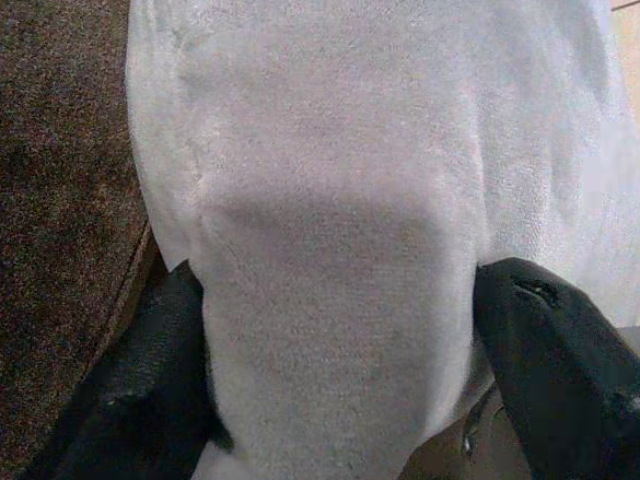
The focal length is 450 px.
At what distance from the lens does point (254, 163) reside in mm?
73

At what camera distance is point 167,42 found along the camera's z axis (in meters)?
0.087

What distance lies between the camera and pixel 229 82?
0.080 m

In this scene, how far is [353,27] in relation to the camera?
81mm

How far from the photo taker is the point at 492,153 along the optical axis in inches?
3.84

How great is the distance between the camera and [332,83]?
7.8 centimetres

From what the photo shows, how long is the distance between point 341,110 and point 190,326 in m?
0.044

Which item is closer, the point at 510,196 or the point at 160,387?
the point at 160,387

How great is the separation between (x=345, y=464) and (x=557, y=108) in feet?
0.348

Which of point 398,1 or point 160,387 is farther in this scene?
point 398,1

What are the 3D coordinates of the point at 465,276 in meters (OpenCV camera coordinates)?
(0.026, 0.007, 0.080)

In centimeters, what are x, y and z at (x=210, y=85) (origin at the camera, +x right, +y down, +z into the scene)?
(-2.0, -2.8, 8.2)

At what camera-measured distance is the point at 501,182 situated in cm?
9.9

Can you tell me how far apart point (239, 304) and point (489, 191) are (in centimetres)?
5.9

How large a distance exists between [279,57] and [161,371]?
0.055 m

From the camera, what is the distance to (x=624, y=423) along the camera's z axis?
0.057m

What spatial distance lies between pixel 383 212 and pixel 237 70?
3.7cm

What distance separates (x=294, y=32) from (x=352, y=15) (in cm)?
1.1

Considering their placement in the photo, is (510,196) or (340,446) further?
(510,196)

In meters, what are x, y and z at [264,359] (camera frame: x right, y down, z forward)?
(-0.009, 0.019, 0.070)

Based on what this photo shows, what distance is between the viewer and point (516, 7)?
4.43 inches
